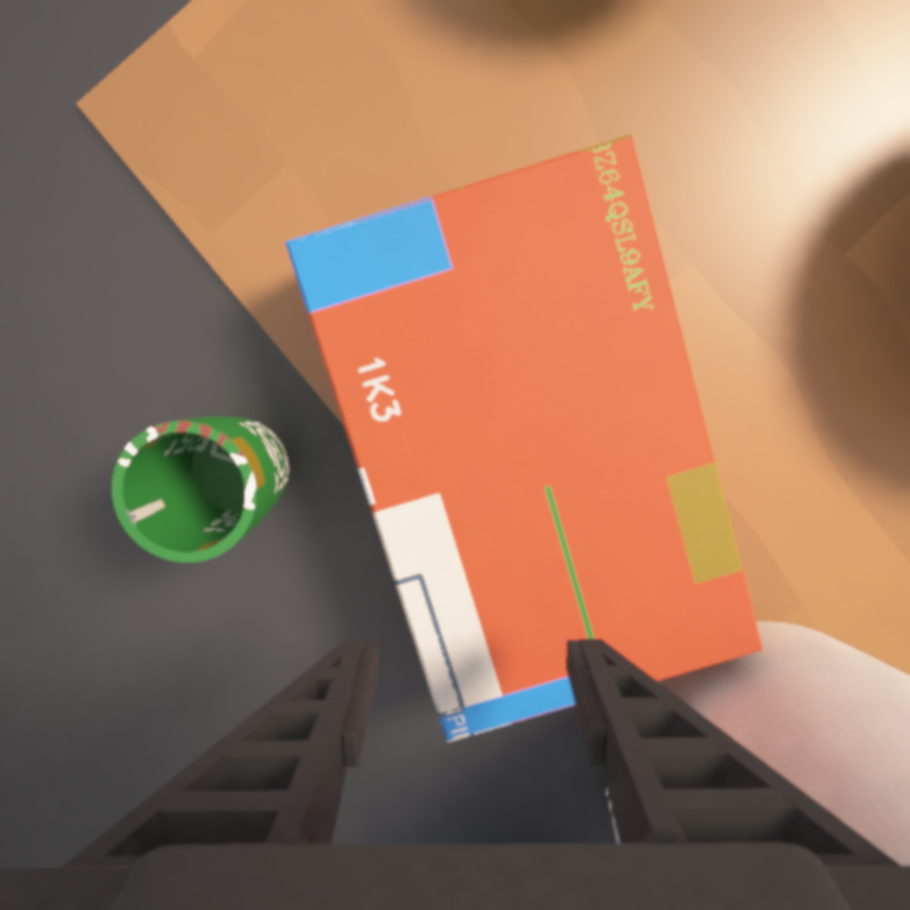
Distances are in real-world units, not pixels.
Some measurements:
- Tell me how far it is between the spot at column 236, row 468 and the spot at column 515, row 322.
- 3 inches
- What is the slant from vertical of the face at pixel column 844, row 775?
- 2 deg
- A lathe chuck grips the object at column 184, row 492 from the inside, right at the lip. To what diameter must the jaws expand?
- 1 inch
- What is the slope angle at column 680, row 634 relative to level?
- 0 deg
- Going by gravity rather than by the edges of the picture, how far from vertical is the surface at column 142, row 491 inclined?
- 1 deg
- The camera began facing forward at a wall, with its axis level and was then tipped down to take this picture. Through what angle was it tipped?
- 83 deg
